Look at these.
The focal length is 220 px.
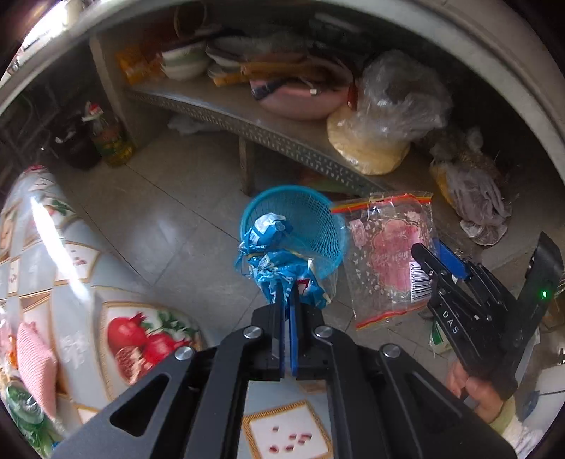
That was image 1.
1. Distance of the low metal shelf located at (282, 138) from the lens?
41cm
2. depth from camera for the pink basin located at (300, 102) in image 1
36cm
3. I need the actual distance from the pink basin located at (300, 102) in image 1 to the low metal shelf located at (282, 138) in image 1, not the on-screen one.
8cm
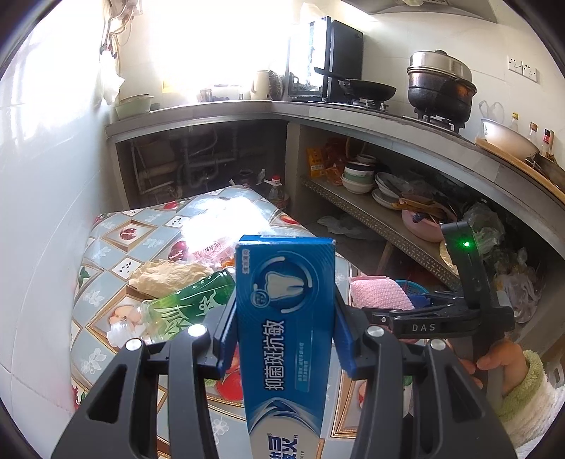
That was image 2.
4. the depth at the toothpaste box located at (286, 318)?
9cm
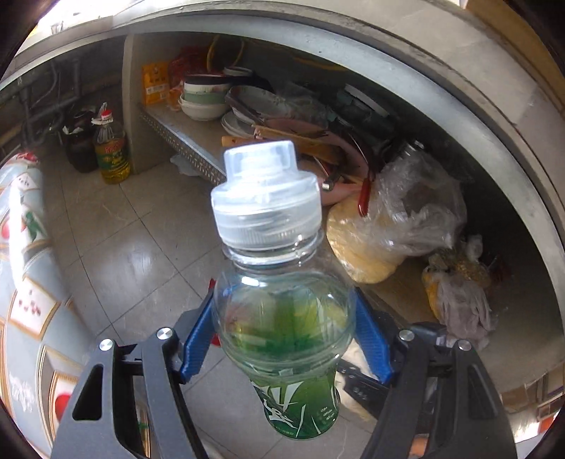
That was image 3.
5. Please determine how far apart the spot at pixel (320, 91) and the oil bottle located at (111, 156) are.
83cm
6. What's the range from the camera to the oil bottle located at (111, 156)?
64cm
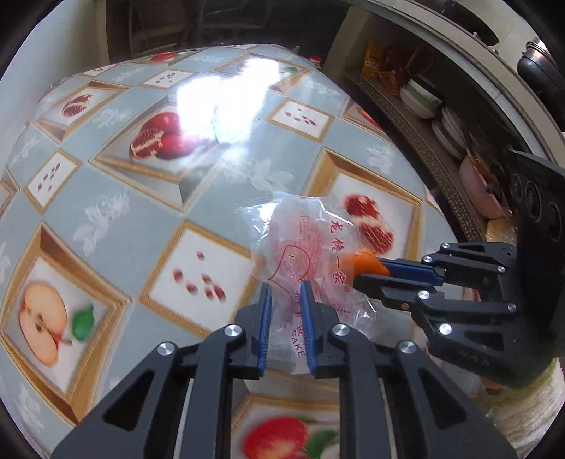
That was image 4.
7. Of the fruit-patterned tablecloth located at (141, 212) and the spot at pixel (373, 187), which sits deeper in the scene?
The spot at pixel (373, 187)
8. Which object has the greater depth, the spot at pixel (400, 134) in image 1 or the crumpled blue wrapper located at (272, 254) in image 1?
The spot at pixel (400, 134) in image 1
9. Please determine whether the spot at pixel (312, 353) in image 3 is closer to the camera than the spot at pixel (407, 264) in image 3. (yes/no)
Yes
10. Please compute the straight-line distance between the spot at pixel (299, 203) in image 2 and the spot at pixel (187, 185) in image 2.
81cm
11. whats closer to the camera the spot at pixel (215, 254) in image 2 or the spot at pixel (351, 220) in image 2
The spot at pixel (215, 254) in image 2
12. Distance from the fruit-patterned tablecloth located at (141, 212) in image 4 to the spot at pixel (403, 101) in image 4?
90cm
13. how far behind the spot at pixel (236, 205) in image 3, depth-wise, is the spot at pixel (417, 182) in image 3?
20cm
